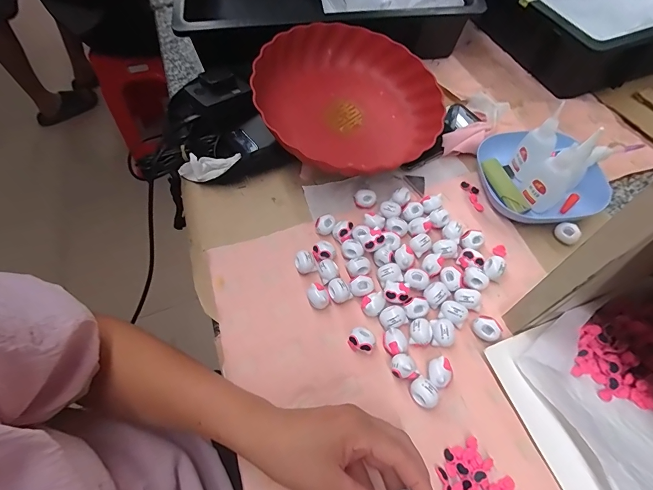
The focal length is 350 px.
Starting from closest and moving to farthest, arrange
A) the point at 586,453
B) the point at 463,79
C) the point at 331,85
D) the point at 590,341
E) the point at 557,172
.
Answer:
the point at 586,453
the point at 590,341
the point at 557,172
the point at 331,85
the point at 463,79

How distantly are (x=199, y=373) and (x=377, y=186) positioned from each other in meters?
0.30

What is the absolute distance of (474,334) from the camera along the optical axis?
0.35 metres

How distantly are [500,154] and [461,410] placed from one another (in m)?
0.33

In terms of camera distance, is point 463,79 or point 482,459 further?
point 463,79

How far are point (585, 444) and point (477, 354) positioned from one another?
102 millimetres

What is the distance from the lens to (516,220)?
0.42 metres

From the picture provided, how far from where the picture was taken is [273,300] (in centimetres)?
38.8

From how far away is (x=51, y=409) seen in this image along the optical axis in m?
0.25

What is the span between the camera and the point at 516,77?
1.884ft

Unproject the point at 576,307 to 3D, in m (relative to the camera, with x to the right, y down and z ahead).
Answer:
(0.228, 0.057, 0.325)

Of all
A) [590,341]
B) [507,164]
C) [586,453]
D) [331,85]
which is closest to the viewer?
[586,453]

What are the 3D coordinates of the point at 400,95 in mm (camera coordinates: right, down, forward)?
(106, -216, 514)

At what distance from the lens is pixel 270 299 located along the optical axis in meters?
0.39

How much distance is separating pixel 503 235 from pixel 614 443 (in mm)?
213

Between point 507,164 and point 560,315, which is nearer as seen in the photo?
point 560,315

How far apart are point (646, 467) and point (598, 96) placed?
0.50 meters

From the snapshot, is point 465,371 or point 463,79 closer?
point 465,371

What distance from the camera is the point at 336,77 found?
524 mm

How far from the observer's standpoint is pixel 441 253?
1.261 feet

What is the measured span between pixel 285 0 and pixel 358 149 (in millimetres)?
418

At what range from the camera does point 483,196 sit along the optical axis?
1.440ft

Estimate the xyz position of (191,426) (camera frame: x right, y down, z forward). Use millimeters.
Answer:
(-111, 149, 290)
